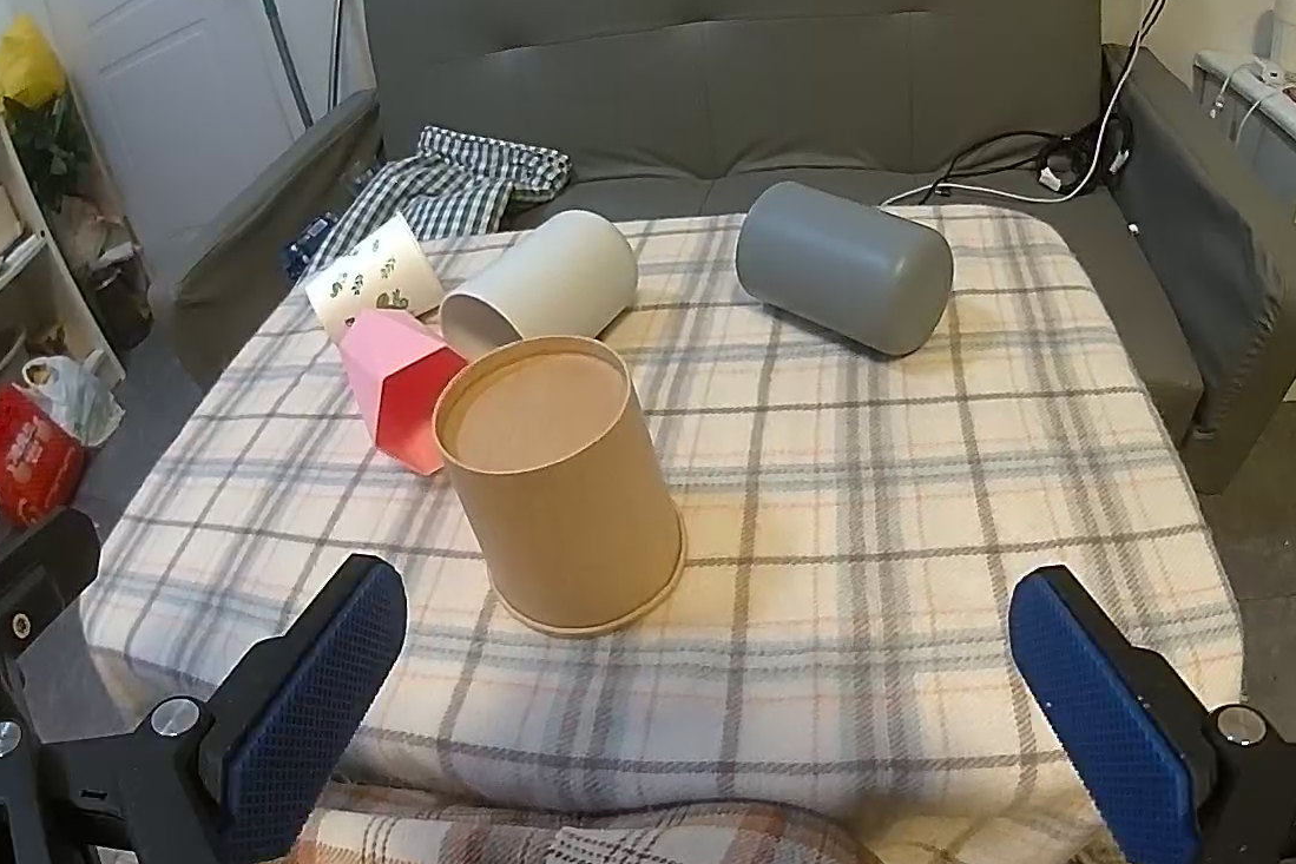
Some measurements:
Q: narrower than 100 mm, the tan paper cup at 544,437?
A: Yep.
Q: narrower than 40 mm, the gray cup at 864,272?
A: Nope.
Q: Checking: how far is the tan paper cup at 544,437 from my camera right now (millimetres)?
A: Approximately 238 mm.
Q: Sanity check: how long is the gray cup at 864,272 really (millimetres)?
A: Approximately 113 mm.
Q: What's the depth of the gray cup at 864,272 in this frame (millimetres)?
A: Approximately 346 mm.
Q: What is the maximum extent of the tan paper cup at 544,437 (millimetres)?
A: Approximately 115 mm.
